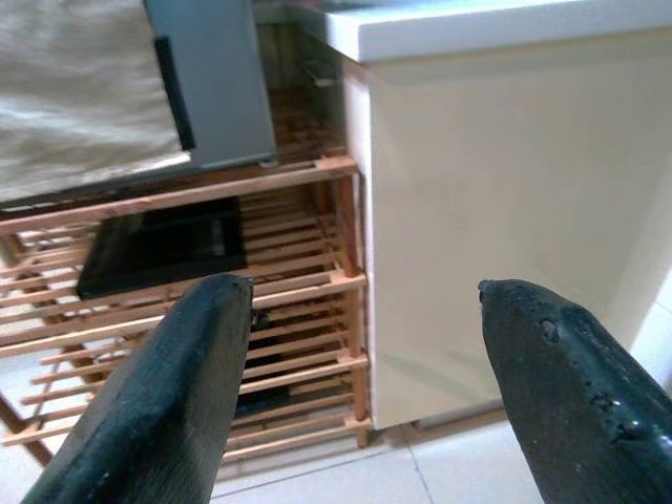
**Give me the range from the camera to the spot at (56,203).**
About 49.2 centimetres.

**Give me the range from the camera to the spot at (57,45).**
About 40.7 centimetres.

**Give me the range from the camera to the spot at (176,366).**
About 6.3 centimetres.

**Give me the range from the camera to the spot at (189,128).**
About 48.5 centimetres.

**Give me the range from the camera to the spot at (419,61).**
About 45.7 centimetres.

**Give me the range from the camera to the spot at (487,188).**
About 58.1 centimetres.

